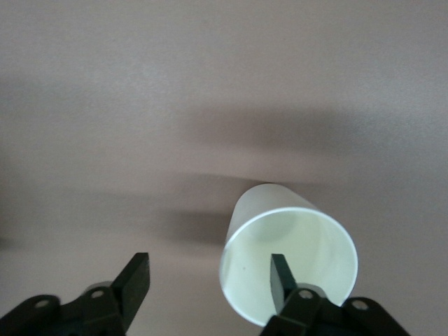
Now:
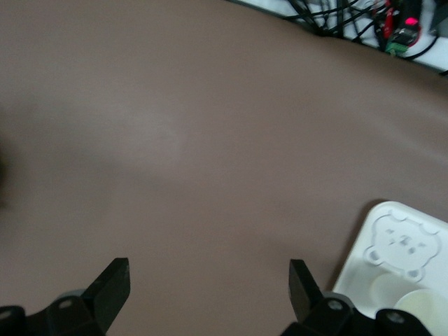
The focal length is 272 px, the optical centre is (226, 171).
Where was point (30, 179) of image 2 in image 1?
[32, 181]
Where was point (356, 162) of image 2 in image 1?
out of view
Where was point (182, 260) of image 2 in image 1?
[373, 246]
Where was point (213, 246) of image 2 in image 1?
[428, 208]
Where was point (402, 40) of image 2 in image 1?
out of view
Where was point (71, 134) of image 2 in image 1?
[81, 61]
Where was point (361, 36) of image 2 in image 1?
out of view
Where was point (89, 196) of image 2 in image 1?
[166, 181]
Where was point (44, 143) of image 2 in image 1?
[30, 97]
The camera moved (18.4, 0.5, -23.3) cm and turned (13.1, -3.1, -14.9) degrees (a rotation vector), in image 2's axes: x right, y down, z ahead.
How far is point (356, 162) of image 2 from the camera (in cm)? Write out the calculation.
Same point in image 1: out of view, so can't triangulate
Depth by eye ≈ 41.6 cm
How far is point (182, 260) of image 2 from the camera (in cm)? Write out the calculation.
Same point in image 1: (373, 246)
Lens distortion: small
Without the rotation = (373, 246) rotated by (-13.1, 3.1, 14.9) degrees = (374, 367)
Disparity in x = 374 - 182 = 192 px
Pixels from centre = 374 - 226 = 148 px
Depth = (focal length * move right - pixels from centre * move ahead) / disparity = (272 * 18.4 - 148 * (-23.3)) / 192 = (5004.8 - (-3448.4)) / 192 = 8453.2 / 192 = 44.0 cm
